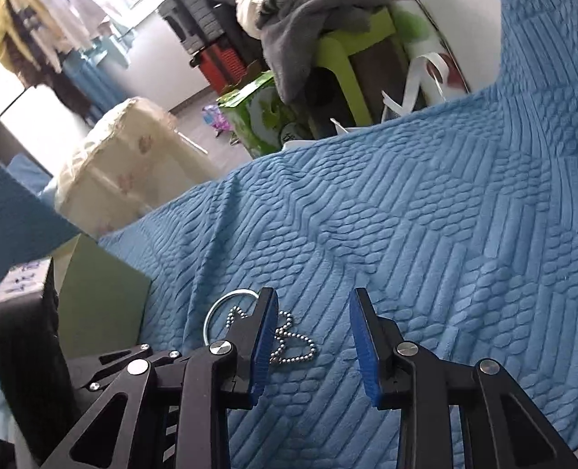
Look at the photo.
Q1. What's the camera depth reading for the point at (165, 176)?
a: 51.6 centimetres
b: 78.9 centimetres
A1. b

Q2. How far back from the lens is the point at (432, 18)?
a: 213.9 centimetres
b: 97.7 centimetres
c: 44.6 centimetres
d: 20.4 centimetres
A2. c

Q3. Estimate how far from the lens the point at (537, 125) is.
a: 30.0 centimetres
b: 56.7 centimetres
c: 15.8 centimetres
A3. c

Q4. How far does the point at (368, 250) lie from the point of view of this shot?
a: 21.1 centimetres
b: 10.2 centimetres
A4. a

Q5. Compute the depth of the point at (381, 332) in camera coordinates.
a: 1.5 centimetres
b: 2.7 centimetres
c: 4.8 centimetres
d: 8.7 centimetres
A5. d

